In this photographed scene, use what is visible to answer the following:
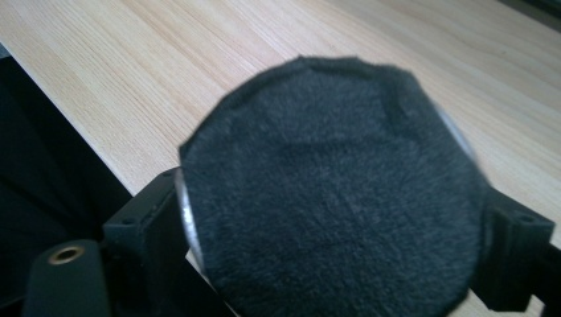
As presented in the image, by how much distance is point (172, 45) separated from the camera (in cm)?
21.9

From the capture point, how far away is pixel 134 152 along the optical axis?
18.2 cm

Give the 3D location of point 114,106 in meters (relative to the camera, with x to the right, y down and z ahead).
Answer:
(-0.114, -0.036, 0.197)

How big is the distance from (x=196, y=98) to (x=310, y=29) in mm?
104

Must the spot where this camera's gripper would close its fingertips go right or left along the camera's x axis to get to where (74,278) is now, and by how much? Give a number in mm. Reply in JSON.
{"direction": "left", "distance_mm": 48}

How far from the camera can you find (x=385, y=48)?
0.712 ft

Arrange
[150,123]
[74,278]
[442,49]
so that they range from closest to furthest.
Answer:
[74,278] → [150,123] → [442,49]

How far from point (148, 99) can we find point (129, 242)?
0.516ft

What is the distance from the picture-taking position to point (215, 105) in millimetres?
197

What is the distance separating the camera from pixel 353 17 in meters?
0.230

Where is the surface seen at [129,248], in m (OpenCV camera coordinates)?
(-0.034, 0.021, 0.065)

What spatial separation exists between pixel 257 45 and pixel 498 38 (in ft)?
0.608

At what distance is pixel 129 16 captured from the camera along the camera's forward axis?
9.12 inches

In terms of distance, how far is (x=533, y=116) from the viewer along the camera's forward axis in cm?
19.3

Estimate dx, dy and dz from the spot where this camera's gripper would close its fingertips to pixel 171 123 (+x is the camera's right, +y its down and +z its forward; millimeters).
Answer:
(-81, -30, 79)

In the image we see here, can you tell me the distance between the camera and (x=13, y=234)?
21.2 cm

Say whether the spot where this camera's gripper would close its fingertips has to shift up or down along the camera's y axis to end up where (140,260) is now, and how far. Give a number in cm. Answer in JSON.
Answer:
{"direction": "down", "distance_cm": 1.7}

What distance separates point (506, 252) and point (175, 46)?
0.228 metres

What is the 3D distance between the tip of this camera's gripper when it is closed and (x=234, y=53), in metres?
0.140

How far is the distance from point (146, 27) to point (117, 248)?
0.216m

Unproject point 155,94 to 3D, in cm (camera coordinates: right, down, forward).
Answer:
(-8.7, -4.5, 20.1)

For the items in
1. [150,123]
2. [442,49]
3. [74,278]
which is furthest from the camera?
[442,49]

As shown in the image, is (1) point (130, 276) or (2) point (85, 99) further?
(2) point (85, 99)

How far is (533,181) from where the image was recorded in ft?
0.573

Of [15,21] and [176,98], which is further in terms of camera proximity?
[15,21]
